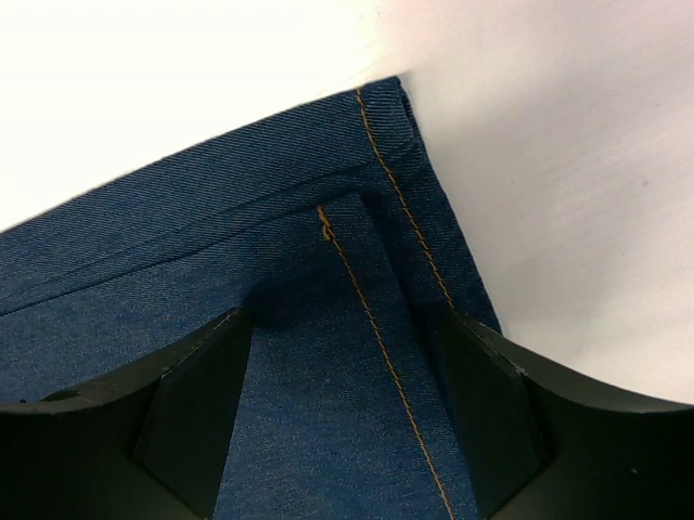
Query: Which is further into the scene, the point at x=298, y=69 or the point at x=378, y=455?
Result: the point at x=378, y=455
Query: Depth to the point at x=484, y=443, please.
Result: 0.103m
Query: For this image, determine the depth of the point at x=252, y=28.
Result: 0.121m
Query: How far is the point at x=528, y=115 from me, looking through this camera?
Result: 0.124m
